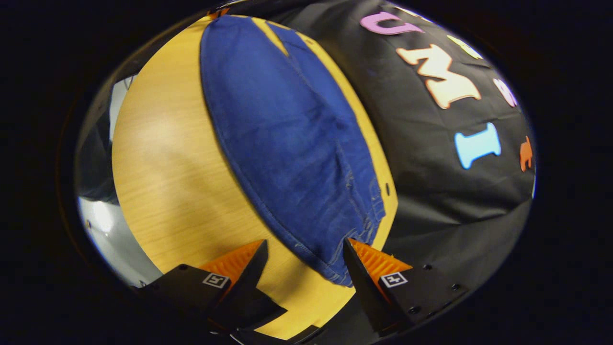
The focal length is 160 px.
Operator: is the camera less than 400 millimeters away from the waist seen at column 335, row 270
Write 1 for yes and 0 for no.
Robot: 1
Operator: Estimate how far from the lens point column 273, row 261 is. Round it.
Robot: 15 centimeters
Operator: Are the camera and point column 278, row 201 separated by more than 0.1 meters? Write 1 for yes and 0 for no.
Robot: 1
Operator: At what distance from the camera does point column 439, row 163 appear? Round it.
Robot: 45 centimeters
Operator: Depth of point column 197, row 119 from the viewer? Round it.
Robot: 12 centimeters
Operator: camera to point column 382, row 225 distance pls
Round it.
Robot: 41 centimeters
